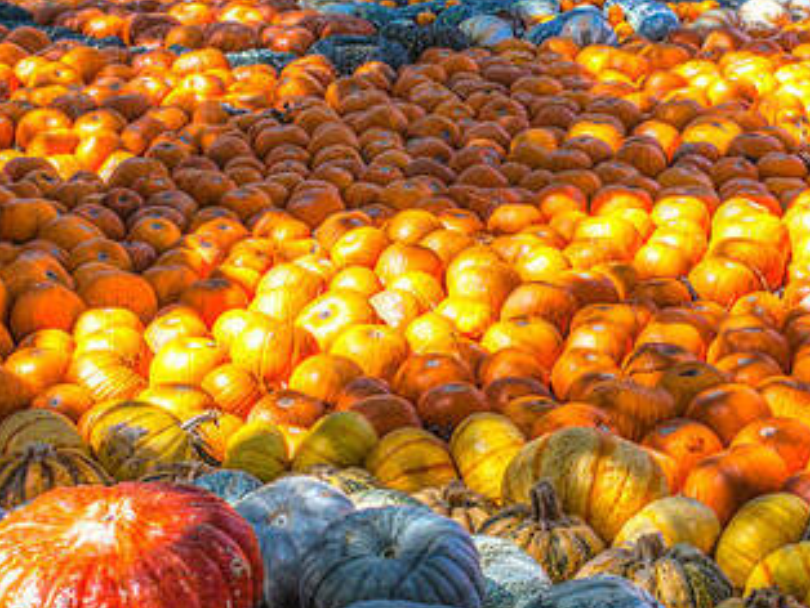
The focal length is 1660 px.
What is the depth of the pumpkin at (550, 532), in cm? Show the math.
Endpoints: (506, 504), (574, 577)
Physical size: about 24.5 cm
Size in pixels = sqrt((574 - 506)^2 + (577 - 504)^2) = 100 px
Depth = focal length * physical size / size in pixels = 1660 * 24.5 / 100 = 406.7 cm
